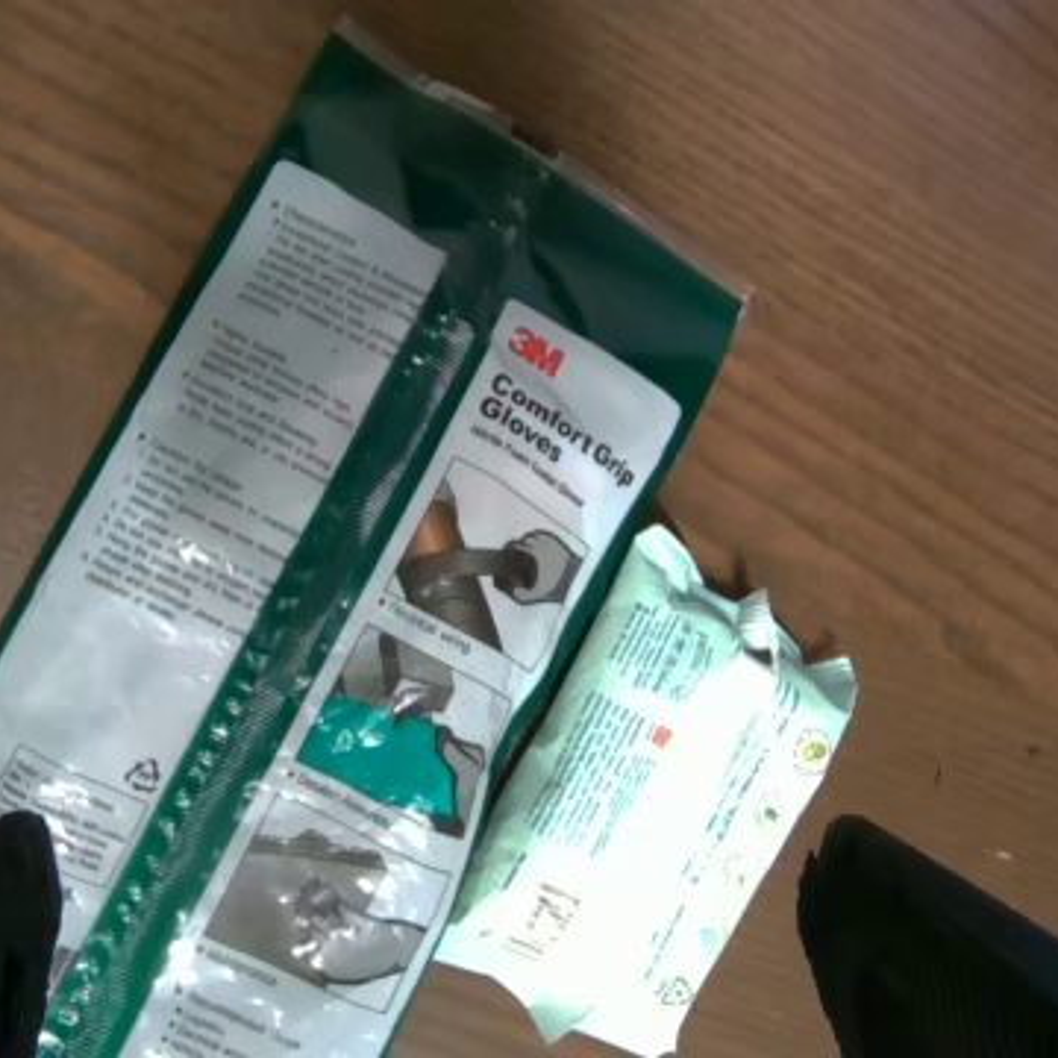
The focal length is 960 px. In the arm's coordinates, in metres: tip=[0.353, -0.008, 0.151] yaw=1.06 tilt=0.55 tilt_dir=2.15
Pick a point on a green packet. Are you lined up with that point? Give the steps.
Green packet: at (310, 598)
Where the gripper would land: (258, 678)
Error right in the picture ≈ 0.013 m
Error up in the picture ≈ 0.020 m
Picture right, in the arm's axes = (cos(yaw), sin(yaw)) = (cos(1.06), sin(1.06)) = (0.489, 0.872)
Picture up, in the arm's axes = (-sin(yaw), cos(yaw)) = (-0.872, 0.489)
Move = error right × picture right + error up × picture up = 0.013 × (0.489, 0.872) + 0.020 × (-0.872, 0.489) = (-0.011, 0.021) m
Target = tip + move = (0.353, -0.008) + (-0.011, 0.021) = (0.342, 0.013) m
Distance to move = √((-0.011)² + 0.021²) = 0.024 m
Lined up (within 0.02 m)? 0.024 ≥ 0.02, so no
